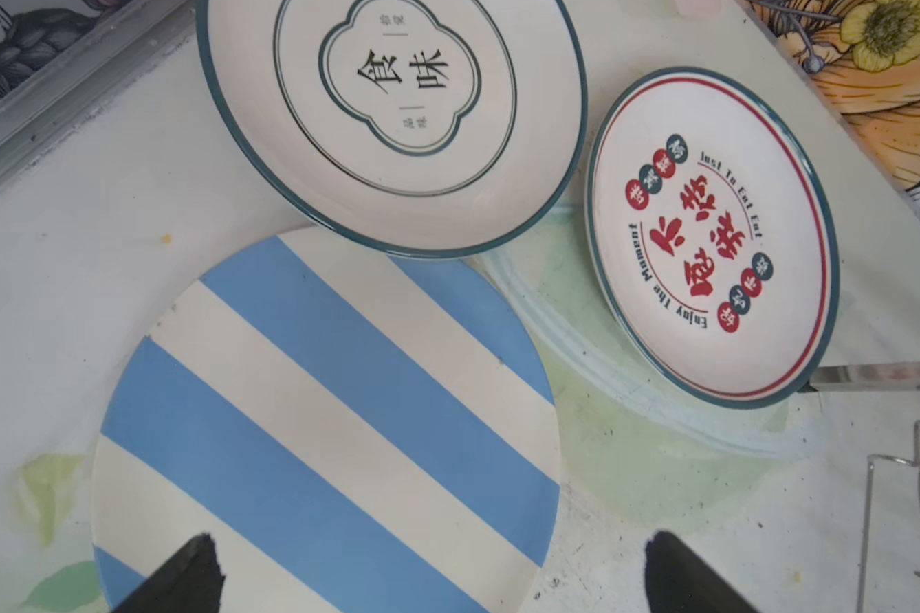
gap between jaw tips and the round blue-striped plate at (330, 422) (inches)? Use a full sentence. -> The gap between the jaw tips and the round blue-striped plate at (330, 422) is about 4.7 inches.
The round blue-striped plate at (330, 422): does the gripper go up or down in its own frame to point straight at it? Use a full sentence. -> For pointing at the round blue-striped plate at (330, 422), the required vertical shift in the gripper frame is down.
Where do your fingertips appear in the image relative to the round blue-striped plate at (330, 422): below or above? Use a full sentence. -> The fingertips appear below the round blue-striped plate at (330, 422) in the image.
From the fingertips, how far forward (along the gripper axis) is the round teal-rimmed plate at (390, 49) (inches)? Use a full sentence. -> To be level with the round teal-rimmed plate at (390, 49), the gripper must still advance 8.3 inches.
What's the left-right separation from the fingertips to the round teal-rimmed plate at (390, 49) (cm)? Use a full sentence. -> Centering the tool tip on the round teal-rimmed plate at (390, 49) calls for a sideways translation of 2.5 centimeters left.
